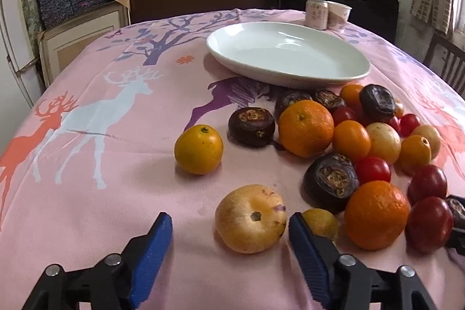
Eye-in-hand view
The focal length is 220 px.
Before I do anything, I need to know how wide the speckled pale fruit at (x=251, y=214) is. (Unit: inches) The width across the speckled pale fruit at (x=251, y=214) works out to 1.6 in.
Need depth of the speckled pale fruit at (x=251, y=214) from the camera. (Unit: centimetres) The speckled pale fruit at (x=251, y=214) lies at roughly 11.6 cm from the camera.
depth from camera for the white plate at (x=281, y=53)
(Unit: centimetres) The depth of the white plate at (x=281, y=53) is 32.9 cm.
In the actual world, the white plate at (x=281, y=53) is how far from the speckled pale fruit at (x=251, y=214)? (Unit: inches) The Euclidean distance from the white plate at (x=281, y=53) to the speckled pale fruit at (x=251, y=214) measures 12.1 in.
